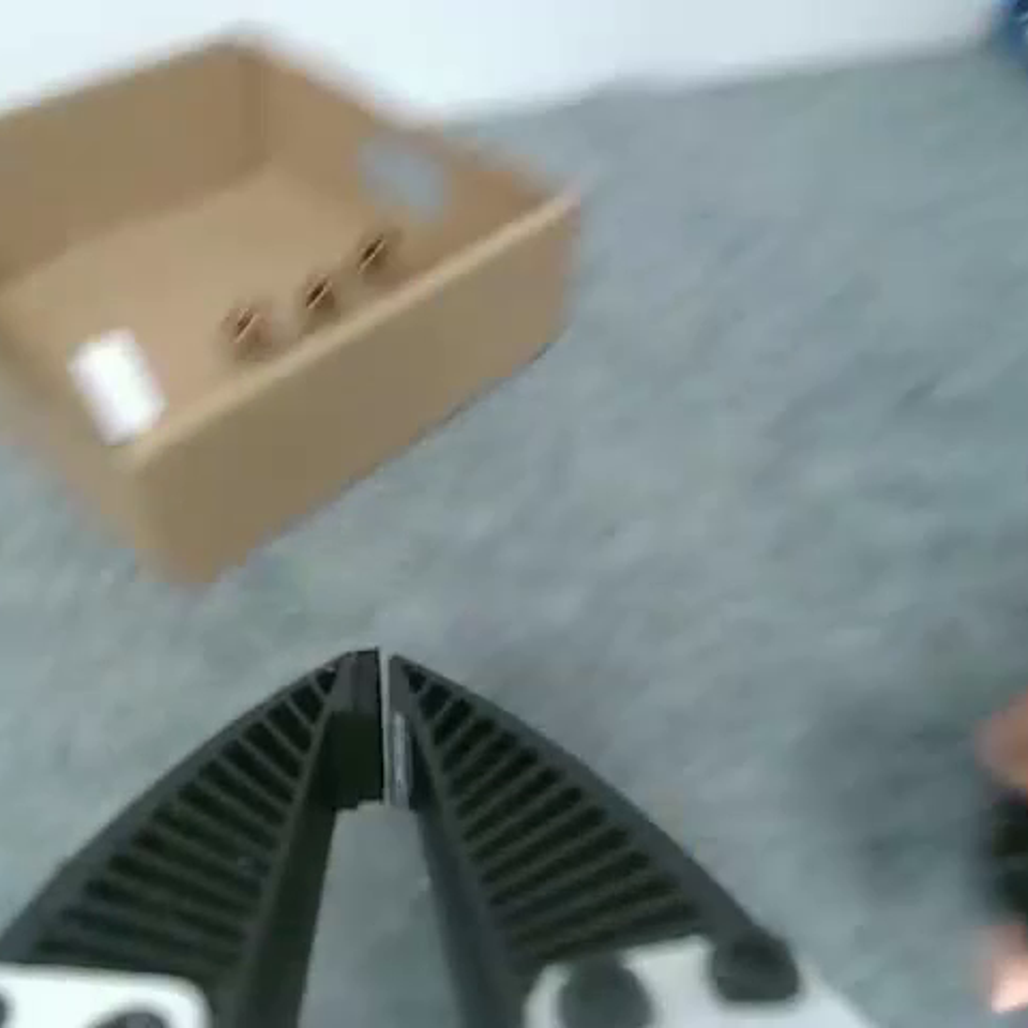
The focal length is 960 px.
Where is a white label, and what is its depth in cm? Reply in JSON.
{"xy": [112, 373], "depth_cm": 36.4}
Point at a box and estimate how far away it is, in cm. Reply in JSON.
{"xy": [318, 273], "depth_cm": 41.4}
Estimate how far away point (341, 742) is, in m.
0.114
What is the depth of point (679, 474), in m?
0.347
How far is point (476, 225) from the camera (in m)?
0.388
